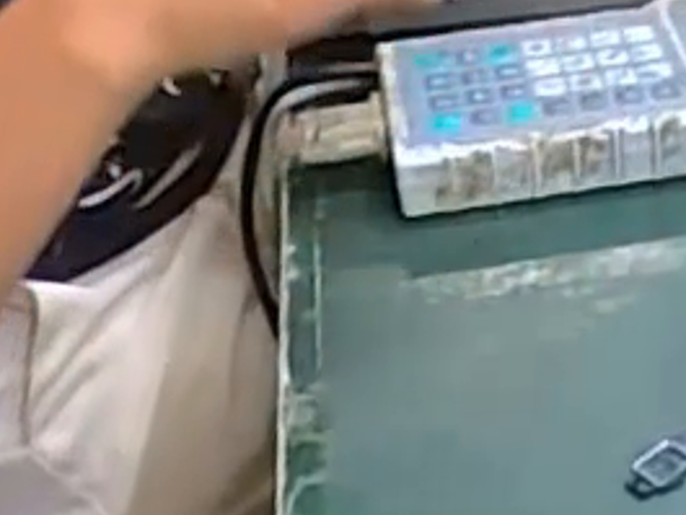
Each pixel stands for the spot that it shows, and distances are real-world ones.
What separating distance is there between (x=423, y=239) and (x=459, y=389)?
89mm

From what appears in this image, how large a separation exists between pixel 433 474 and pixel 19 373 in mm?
358

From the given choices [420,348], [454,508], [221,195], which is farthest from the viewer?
[221,195]

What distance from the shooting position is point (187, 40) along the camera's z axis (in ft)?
1.629

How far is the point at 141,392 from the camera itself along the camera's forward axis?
79.9cm

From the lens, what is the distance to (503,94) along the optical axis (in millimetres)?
589

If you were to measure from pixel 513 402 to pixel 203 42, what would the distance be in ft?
0.505

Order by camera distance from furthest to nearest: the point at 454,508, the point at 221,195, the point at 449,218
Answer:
the point at 221,195, the point at 449,218, the point at 454,508

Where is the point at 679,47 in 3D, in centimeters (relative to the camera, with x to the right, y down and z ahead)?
(13.6, -8.6, 59.7)

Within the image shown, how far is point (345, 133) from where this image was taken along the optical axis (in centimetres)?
59.7

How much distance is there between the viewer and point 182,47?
50.1 cm

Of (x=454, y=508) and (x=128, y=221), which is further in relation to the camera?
(x=128, y=221)

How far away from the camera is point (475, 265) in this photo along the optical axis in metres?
0.553

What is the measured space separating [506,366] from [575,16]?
190 mm

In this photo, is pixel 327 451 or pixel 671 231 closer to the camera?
pixel 327 451

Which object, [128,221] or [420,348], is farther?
[128,221]

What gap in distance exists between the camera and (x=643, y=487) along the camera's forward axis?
453mm

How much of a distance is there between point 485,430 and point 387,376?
46mm

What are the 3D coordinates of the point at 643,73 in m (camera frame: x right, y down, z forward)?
(0.119, -0.074, 0.587)

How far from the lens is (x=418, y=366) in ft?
1.674

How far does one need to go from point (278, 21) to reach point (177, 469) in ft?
1.129

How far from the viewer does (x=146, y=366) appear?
80.5 centimetres

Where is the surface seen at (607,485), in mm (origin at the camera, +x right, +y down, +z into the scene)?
(81, 70, 453)
